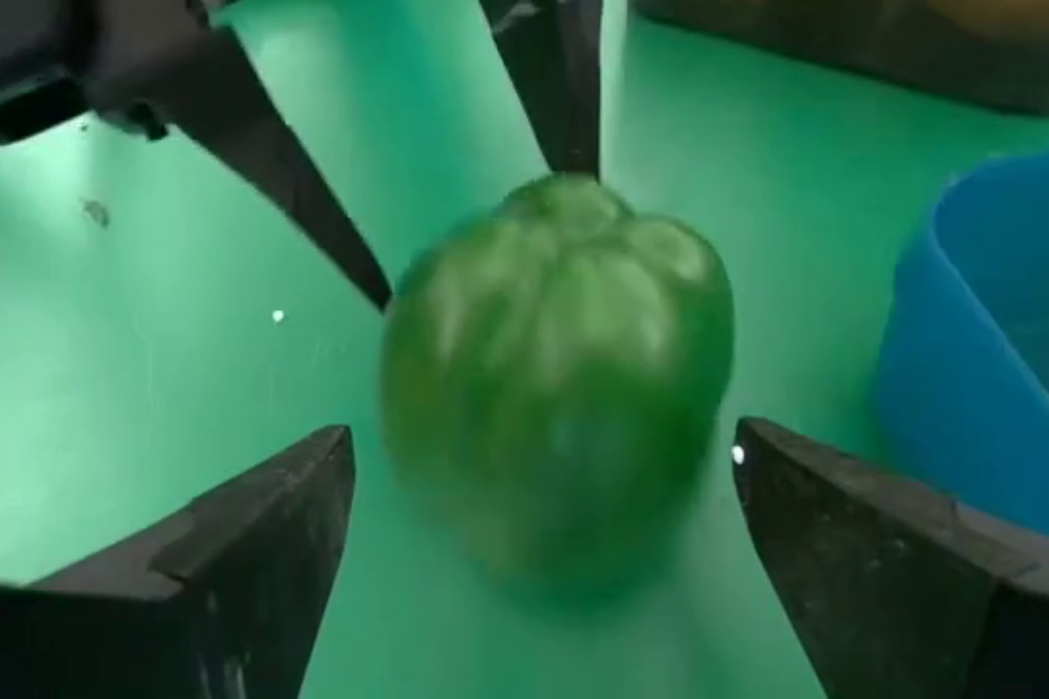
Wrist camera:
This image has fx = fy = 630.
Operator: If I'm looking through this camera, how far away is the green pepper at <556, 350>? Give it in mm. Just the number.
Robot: 117
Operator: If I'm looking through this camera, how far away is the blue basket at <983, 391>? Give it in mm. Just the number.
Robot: 122
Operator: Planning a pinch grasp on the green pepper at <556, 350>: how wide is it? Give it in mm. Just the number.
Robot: 75
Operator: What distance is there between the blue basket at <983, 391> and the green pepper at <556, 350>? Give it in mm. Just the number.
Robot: 85
